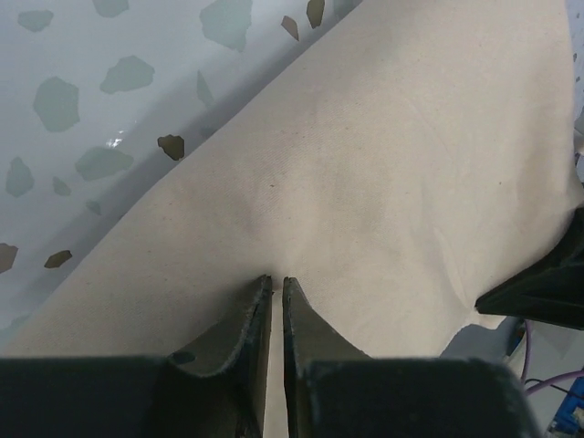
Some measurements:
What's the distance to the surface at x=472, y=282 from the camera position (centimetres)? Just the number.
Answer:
27.3
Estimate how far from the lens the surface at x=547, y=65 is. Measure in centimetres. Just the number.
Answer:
22.0
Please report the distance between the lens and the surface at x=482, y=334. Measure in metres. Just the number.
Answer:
0.681
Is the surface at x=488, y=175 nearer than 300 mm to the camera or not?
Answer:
Yes.
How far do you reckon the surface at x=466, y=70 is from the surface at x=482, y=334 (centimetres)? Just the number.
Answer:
63.3
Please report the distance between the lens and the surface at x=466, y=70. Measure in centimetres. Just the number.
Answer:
19.0
